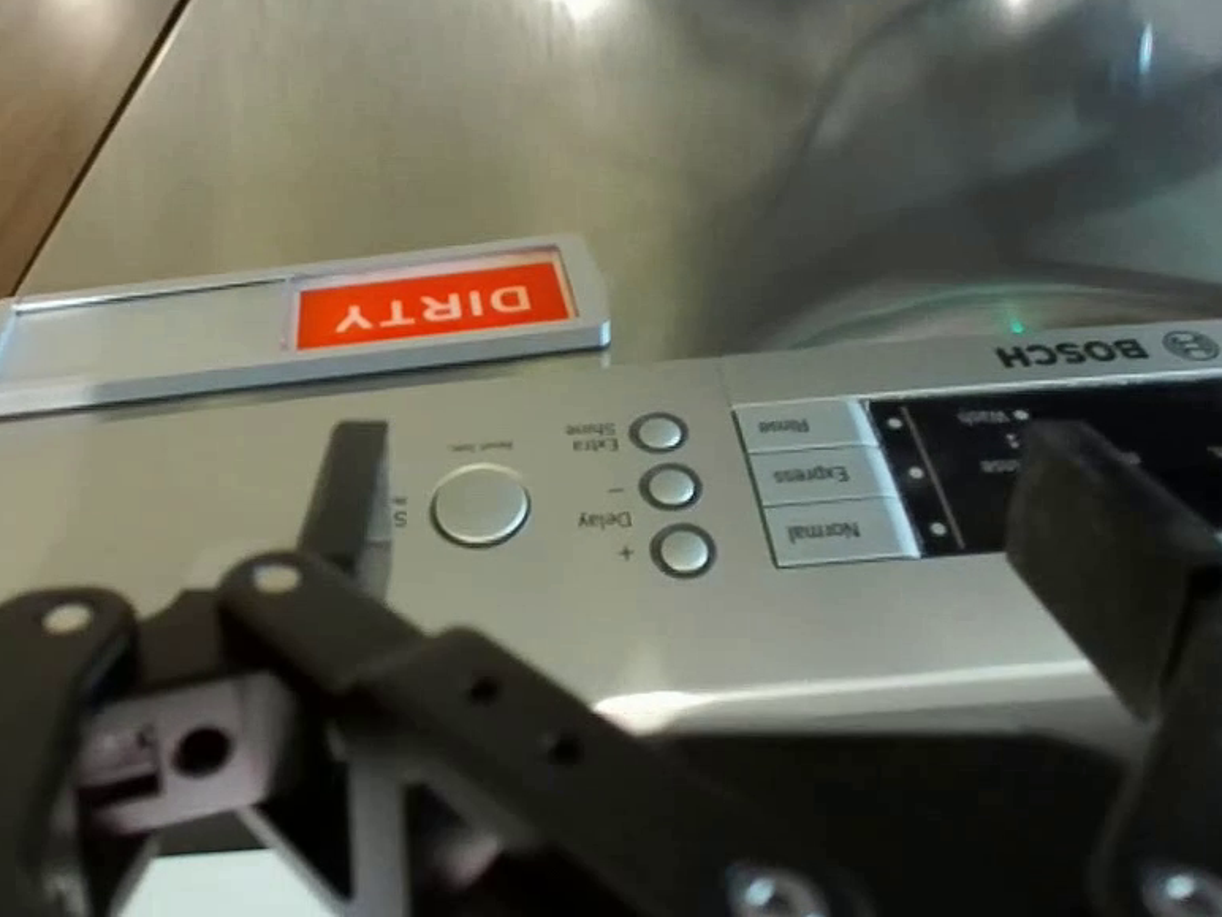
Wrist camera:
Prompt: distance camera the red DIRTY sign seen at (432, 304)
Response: approx. 32.5 cm

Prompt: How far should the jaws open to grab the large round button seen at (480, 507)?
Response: approx. 2.1 cm

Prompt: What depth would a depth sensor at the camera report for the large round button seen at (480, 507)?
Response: approx. 25.0 cm

